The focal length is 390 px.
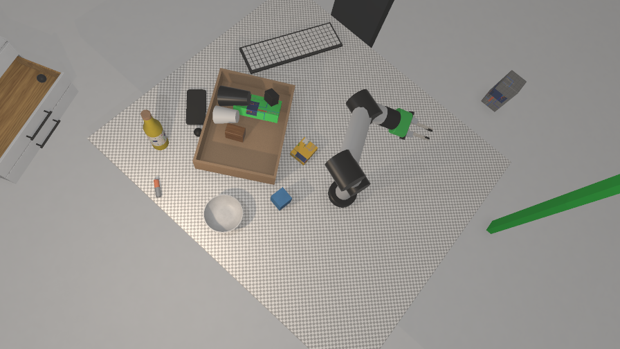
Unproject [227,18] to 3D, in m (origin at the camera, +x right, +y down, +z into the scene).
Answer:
(-0.565, -1.067, 2.664)

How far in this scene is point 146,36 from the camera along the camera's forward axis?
252.4cm

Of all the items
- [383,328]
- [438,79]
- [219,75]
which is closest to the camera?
[383,328]

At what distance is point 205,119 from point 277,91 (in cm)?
32.5

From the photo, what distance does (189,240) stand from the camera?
2148 millimetres

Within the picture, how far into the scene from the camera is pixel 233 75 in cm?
153.5

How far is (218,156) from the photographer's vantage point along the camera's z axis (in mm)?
1475

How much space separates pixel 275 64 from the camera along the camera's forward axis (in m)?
1.635

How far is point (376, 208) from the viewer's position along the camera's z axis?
1.507 m

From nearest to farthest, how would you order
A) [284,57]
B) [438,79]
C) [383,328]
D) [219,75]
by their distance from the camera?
[383,328] < [219,75] < [284,57] < [438,79]

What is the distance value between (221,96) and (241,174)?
0.303 meters

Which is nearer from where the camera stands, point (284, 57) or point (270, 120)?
point (270, 120)

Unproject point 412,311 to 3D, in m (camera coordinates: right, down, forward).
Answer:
(0.577, 0.777, 2.204)

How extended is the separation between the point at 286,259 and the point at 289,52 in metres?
0.866

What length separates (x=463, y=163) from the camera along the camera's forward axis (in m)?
1.631

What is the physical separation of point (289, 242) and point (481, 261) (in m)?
1.497

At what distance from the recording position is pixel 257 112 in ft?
4.889

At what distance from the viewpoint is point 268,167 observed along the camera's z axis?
4.895 feet

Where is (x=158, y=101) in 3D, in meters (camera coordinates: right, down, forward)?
(-0.590, -0.284, 1.515)

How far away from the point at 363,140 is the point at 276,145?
1.580 ft

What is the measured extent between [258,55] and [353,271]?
955 millimetres

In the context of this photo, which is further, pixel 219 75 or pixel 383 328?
pixel 219 75
